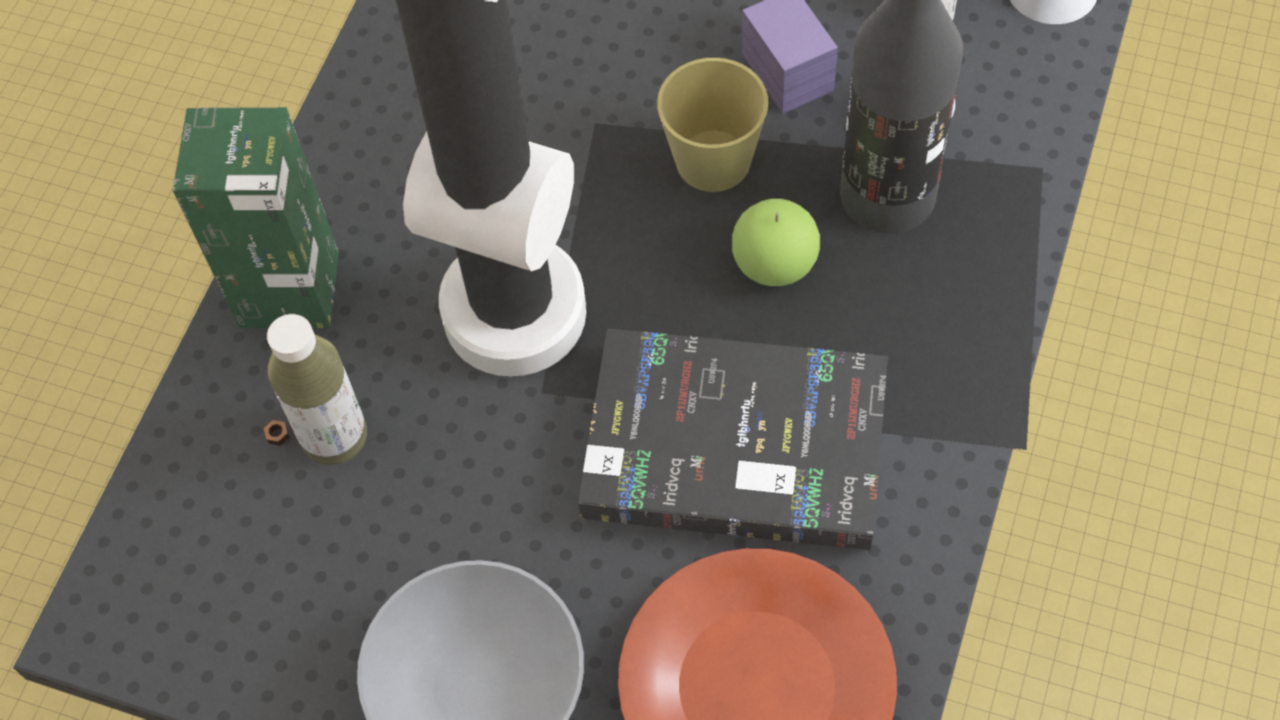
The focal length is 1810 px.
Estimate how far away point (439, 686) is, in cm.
125.7
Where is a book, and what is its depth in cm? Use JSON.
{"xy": [736, 439], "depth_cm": 131.0}
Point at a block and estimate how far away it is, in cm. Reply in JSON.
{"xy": [789, 51], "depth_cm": 143.7}
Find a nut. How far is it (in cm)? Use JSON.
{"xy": [273, 427], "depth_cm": 135.7}
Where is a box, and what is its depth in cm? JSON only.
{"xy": [257, 214], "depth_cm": 125.9}
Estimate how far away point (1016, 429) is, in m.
1.335
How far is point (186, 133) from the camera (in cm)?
125.6
